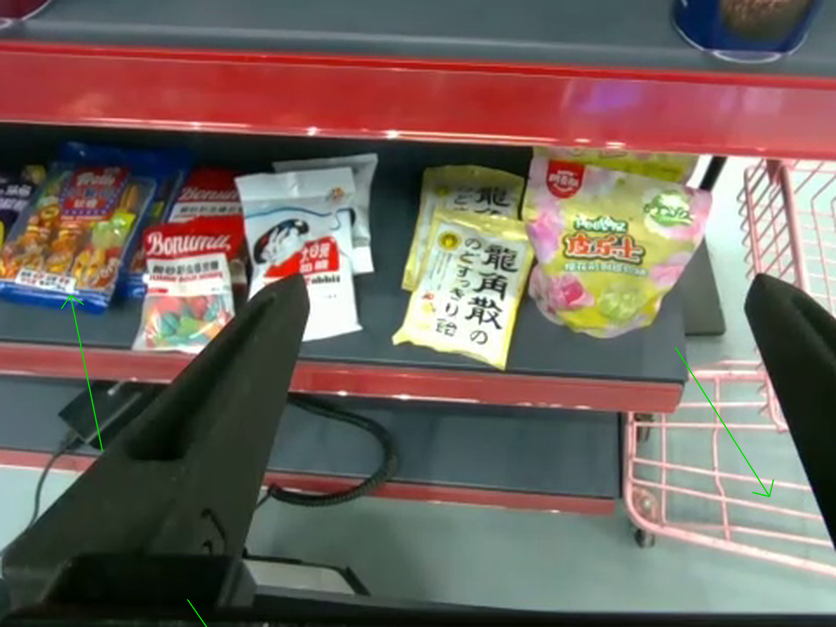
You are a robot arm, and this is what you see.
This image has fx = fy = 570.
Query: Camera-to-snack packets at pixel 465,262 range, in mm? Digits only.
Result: 680
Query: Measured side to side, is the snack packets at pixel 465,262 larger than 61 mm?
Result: yes
